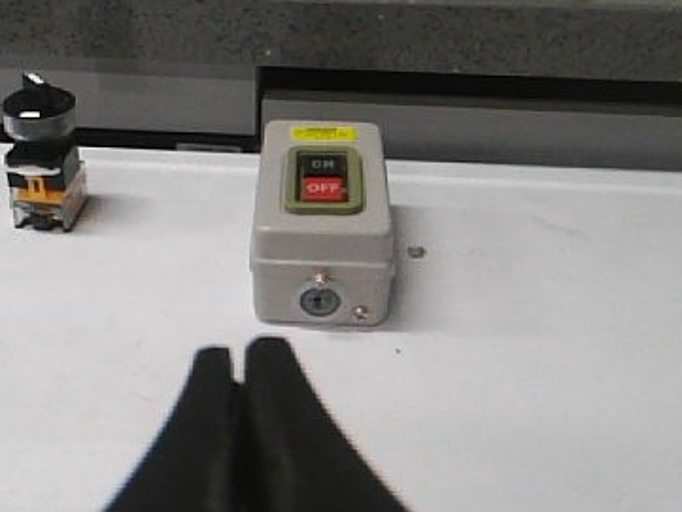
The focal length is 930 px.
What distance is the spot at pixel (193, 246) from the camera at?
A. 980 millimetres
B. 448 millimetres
B
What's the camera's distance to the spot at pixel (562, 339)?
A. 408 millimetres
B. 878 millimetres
A
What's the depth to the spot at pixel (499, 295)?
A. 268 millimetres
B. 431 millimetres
B
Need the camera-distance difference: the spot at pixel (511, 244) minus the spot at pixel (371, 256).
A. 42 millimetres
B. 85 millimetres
B
